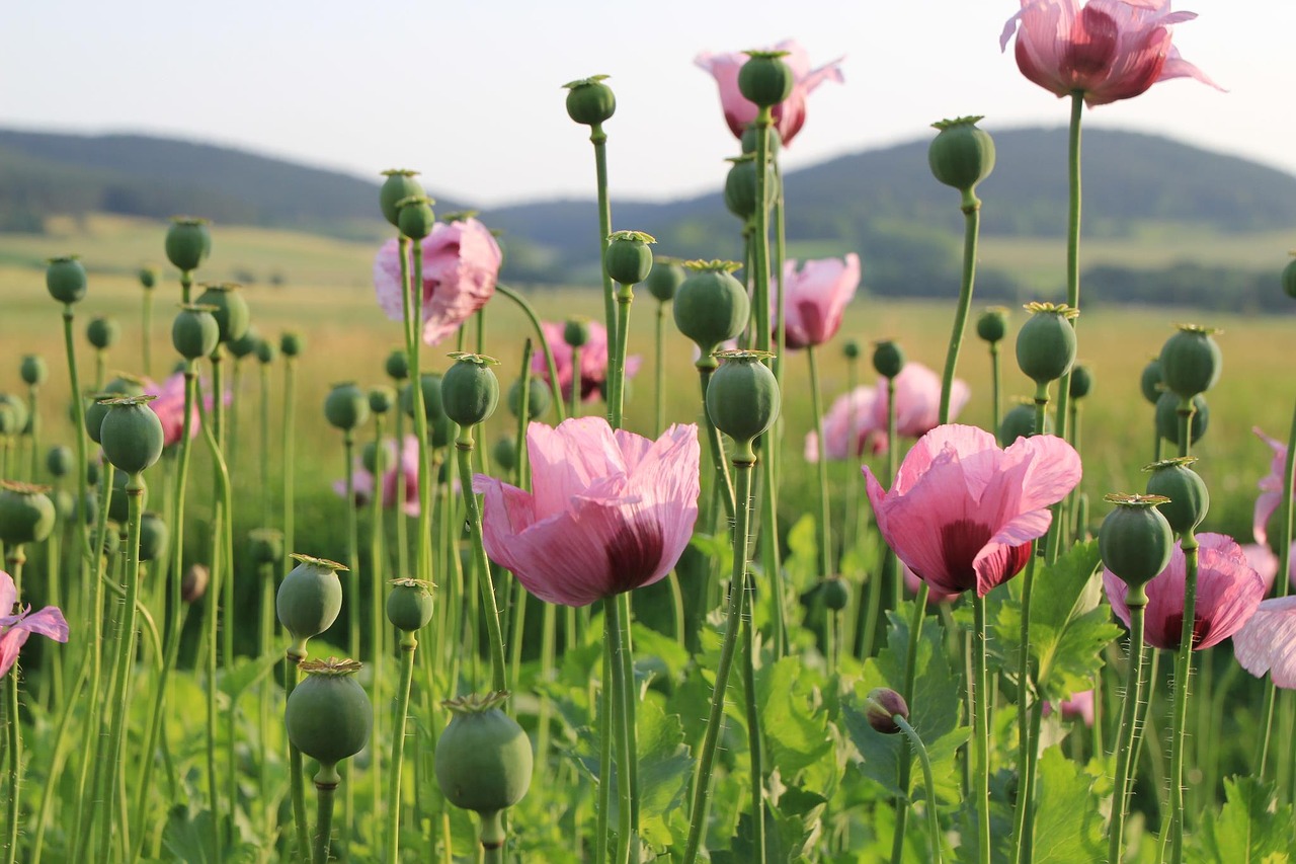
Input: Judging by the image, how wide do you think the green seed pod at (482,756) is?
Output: approx. 0.036 metres
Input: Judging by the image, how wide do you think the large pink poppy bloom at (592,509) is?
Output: approx. 0.093 metres
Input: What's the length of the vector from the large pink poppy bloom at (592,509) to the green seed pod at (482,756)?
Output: approx. 0.119 metres
